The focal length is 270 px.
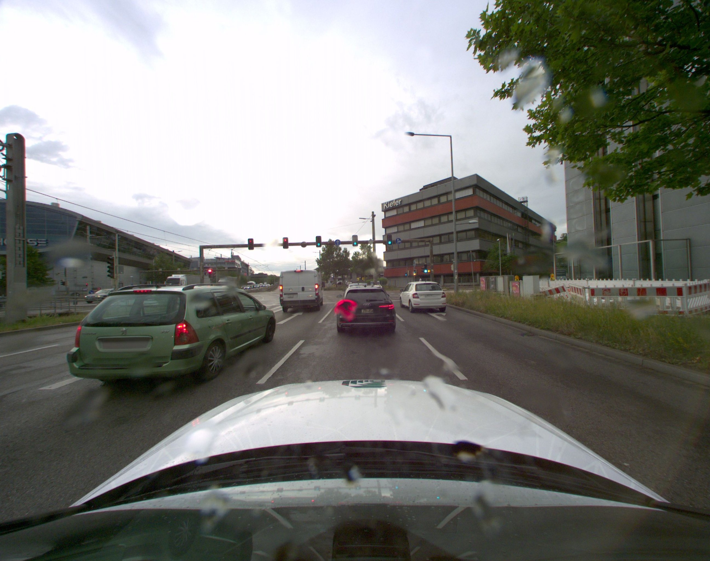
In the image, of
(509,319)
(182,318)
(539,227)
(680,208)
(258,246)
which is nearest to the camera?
(182,318)

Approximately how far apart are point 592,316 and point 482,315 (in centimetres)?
390

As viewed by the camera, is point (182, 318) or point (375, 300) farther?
point (375, 300)

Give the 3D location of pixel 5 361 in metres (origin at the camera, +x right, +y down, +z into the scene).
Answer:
(-7.33, 1.68, 5.49)

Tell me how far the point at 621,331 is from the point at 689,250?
16489mm

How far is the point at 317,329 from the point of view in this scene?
8.52 metres

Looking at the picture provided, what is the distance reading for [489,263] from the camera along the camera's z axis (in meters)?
45.4

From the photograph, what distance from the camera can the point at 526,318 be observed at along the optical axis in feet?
28.1

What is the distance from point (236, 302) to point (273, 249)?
2088cm

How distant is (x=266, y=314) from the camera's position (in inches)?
260

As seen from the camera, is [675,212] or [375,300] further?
[675,212]

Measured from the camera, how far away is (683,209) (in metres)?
15.5

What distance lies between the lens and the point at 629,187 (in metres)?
5.60

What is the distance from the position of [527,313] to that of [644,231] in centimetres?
1693

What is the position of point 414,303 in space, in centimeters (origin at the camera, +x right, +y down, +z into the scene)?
(248, 109, 1221)

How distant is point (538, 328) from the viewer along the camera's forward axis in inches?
289

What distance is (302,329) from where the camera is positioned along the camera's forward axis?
28.6ft

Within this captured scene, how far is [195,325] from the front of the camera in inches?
151

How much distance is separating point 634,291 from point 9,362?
16.3 m

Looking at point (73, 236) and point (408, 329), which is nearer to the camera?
point (408, 329)

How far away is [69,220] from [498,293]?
7365cm

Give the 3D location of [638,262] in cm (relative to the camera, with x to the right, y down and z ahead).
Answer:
(1887, -112, 1799)

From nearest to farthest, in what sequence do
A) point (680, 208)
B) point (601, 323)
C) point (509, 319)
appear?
point (601, 323), point (509, 319), point (680, 208)
